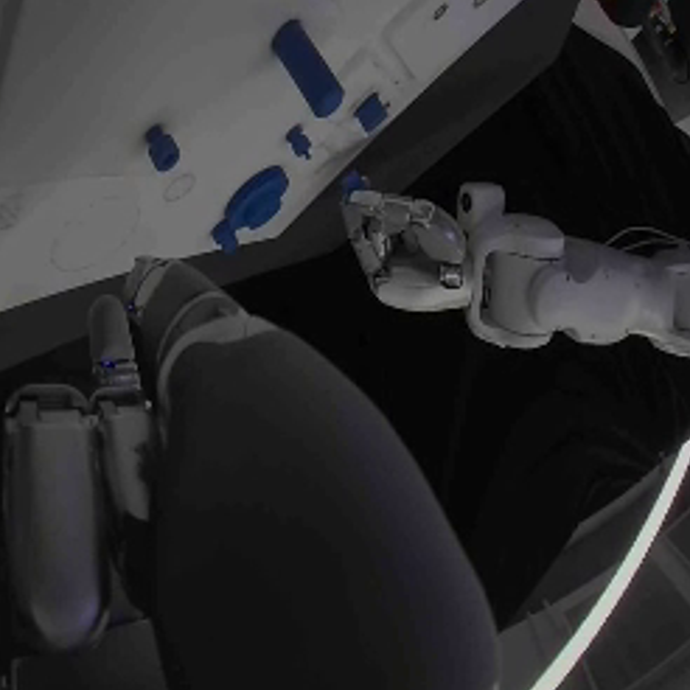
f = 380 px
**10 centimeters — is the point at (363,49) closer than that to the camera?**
no

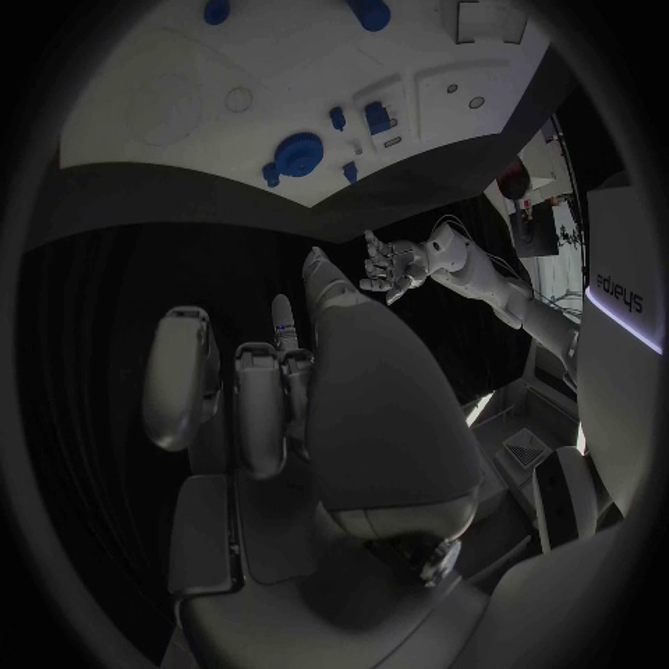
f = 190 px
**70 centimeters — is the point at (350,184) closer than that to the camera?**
yes

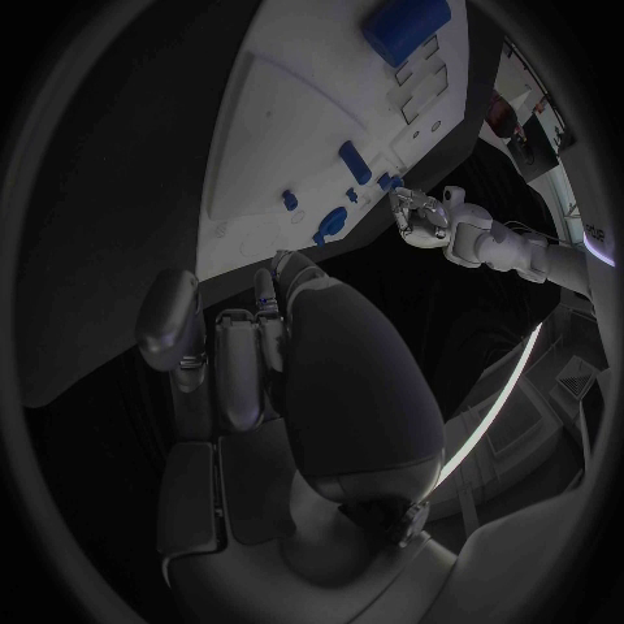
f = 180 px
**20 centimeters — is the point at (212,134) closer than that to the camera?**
yes

